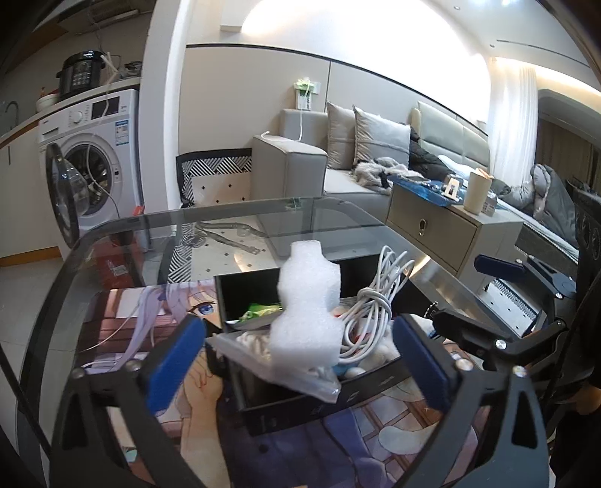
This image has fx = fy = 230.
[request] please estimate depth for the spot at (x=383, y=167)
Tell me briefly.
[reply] About 1229 millimeters.
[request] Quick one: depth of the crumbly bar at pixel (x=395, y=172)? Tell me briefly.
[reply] I'd need a view that shows the crumbly bar, and this one doesn't.
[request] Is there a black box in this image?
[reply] Yes.
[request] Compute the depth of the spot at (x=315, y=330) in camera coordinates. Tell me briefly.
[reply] The camera is 110 millimeters from the spot at (x=315, y=330).
